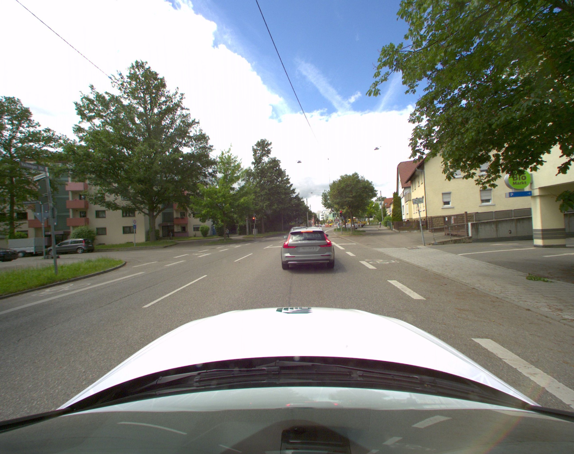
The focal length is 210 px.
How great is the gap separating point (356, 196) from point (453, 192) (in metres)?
10.0

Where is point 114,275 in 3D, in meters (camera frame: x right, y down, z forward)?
(-7.13, 1.97, 8.66)

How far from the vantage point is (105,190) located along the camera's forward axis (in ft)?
100.0

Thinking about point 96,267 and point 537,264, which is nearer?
point 537,264

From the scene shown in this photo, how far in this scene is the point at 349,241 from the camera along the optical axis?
1845cm

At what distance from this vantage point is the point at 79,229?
30.9 metres

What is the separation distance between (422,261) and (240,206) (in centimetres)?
2177

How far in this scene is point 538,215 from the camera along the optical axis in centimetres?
1069

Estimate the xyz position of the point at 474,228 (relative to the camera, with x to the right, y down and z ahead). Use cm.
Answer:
(1159, 20, 1356)

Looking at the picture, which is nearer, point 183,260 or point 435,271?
point 435,271

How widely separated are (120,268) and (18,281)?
3.53 metres

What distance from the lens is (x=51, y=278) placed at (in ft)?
24.2

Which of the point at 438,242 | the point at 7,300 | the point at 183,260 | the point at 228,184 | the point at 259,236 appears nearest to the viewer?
the point at 7,300

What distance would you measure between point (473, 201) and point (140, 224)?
148 ft

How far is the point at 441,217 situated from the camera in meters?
23.2

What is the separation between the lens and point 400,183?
46.0 meters

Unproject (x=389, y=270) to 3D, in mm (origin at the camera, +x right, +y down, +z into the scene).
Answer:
(3290, 1456, 7165)

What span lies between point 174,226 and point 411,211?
41.9 metres

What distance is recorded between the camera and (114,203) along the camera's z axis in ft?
96.0

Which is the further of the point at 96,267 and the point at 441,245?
the point at 441,245

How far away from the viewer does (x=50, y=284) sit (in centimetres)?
712

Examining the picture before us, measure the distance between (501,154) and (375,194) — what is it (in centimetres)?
1878

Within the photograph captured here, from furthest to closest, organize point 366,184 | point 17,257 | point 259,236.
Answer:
1. point 259,236
2. point 366,184
3. point 17,257
